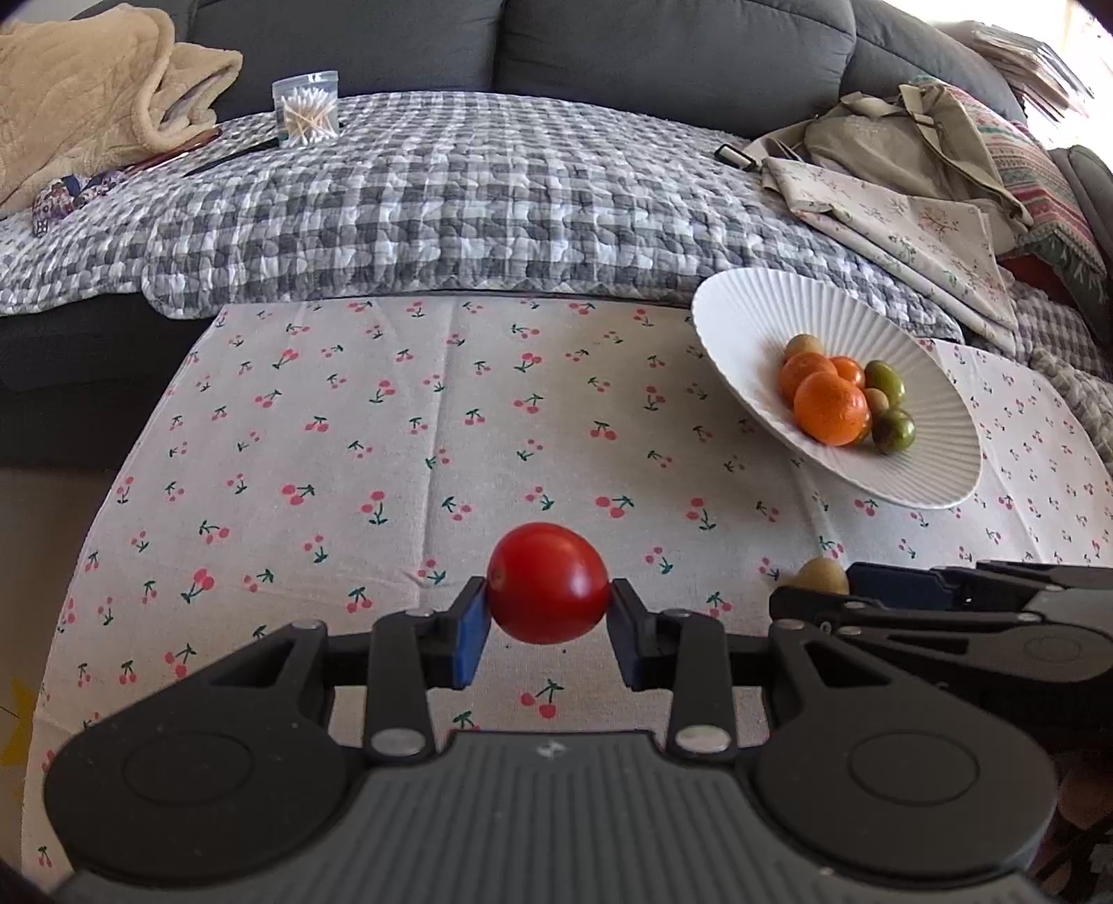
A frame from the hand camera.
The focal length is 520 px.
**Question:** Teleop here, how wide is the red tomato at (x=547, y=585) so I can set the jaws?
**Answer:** 34 mm

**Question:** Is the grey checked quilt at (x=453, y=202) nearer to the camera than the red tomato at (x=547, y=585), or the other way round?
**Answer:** the red tomato

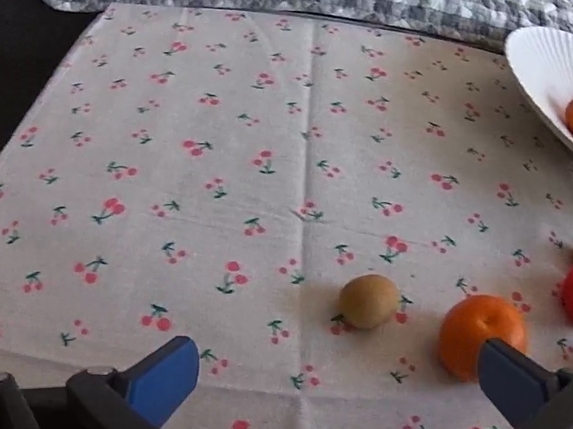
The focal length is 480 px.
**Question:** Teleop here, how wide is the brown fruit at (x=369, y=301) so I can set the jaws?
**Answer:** 30 mm

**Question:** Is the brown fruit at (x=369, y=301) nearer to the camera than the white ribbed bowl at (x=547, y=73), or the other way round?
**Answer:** the brown fruit

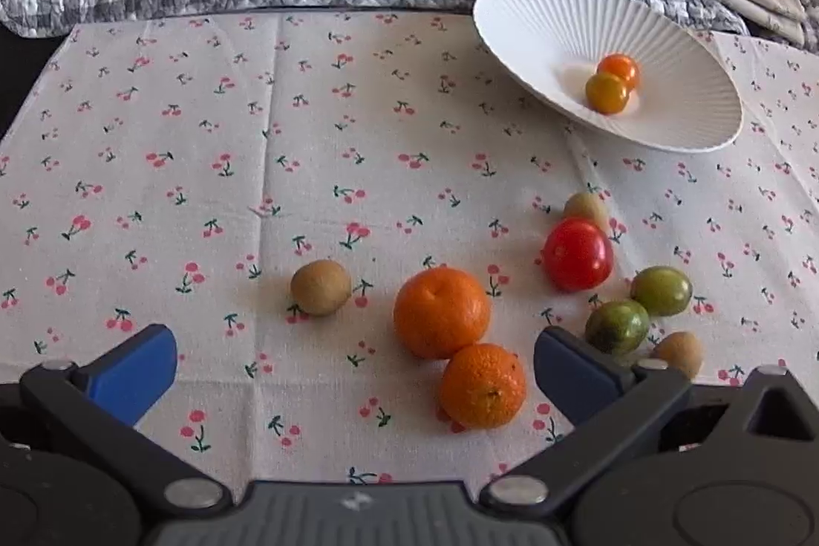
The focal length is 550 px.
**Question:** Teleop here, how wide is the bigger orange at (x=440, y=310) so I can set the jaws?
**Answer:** 43 mm

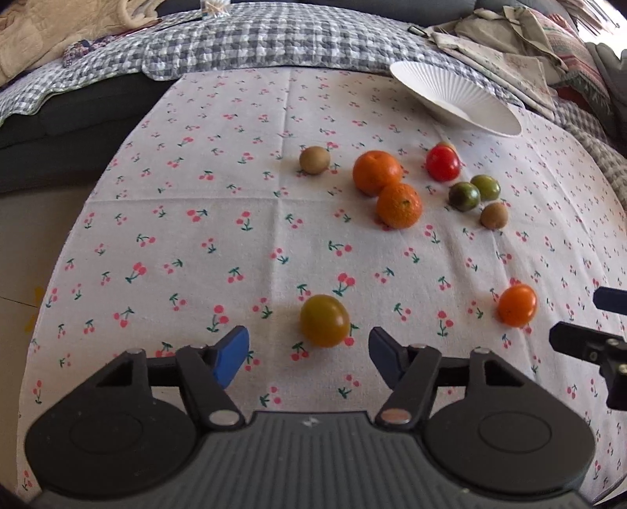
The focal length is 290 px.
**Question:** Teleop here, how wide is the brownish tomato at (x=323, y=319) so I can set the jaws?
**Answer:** 30 mm

